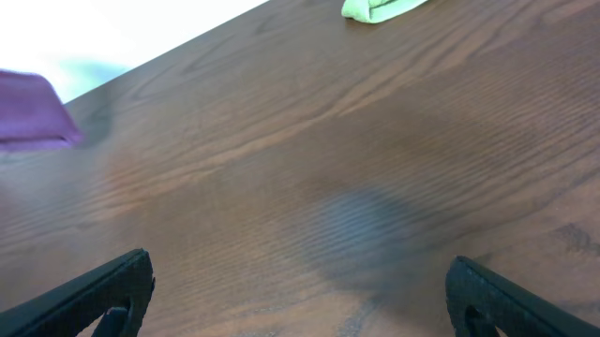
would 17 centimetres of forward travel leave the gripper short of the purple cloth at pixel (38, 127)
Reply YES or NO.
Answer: YES
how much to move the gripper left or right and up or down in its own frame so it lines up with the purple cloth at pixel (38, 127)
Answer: left: 31.1 centimetres and down: 3.6 centimetres
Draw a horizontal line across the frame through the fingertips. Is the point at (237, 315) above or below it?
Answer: below
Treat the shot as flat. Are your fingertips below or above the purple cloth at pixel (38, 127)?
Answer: below
